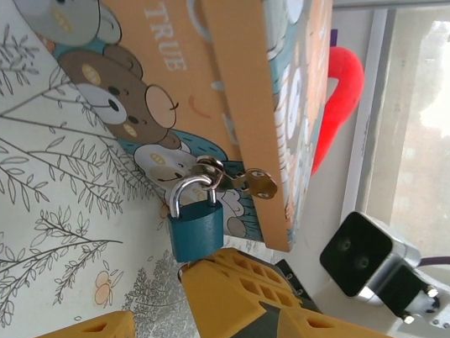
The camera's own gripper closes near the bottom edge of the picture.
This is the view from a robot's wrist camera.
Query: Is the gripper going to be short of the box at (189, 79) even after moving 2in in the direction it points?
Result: Nope
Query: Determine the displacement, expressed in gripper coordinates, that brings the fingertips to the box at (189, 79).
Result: Shift 0.005m to the left, 0.062m up and 0.035m forward.
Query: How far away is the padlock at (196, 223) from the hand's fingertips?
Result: I'd put it at 0.055m.
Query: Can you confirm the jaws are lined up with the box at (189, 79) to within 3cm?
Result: Nope
